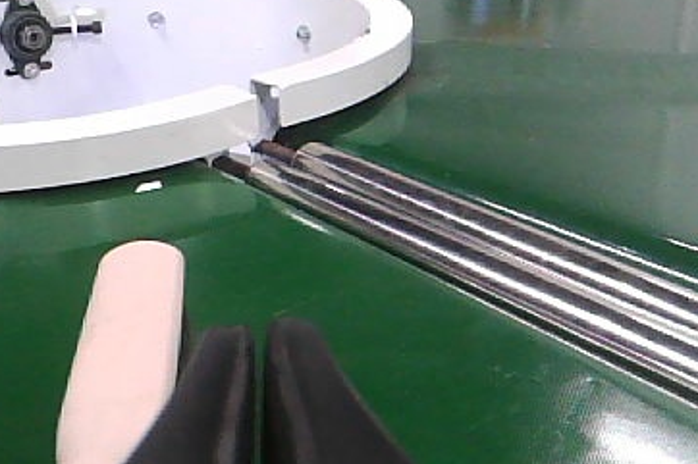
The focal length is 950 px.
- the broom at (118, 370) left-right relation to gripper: left
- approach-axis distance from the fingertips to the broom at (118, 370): 0.184 metres
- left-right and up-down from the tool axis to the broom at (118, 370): left by 0.045 metres, then down by 0.119 metres
